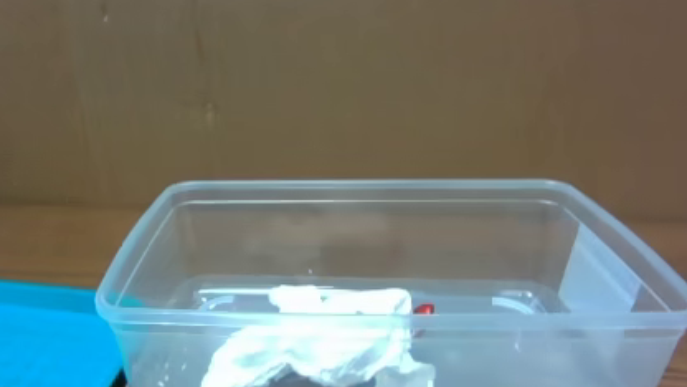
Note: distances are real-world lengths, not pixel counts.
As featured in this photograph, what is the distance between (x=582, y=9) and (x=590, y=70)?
0.061 m

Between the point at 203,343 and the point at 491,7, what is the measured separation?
1.454ft

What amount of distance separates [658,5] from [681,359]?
0.336 m

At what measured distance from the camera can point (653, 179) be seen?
2.050 ft

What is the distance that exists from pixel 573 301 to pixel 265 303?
0.235 m

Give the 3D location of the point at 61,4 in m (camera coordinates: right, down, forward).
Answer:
(-0.303, -0.204, 0.553)

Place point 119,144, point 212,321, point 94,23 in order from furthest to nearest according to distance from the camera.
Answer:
point 119,144, point 94,23, point 212,321

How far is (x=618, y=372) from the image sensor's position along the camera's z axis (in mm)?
295

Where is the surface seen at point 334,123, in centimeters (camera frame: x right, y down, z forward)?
(-1.2, -7.7, 60.3)

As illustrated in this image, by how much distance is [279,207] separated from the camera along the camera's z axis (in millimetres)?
435

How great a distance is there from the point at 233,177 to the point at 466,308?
31.2 cm

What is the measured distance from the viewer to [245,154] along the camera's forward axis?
24.29 inches

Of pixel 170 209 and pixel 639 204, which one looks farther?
pixel 639 204

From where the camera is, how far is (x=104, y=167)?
2.052ft

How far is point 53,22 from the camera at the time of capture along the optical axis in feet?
1.838

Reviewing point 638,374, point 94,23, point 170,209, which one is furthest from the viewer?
point 94,23

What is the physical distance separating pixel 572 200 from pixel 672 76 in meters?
0.260

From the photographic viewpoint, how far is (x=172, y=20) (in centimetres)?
56.0

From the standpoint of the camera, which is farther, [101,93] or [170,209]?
[101,93]

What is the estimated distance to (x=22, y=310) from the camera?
0.429m

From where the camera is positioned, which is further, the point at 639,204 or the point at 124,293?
the point at 639,204

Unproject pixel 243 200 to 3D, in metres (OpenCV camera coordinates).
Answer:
(-0.082, 0.006, 0.429)

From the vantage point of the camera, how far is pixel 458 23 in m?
0.563
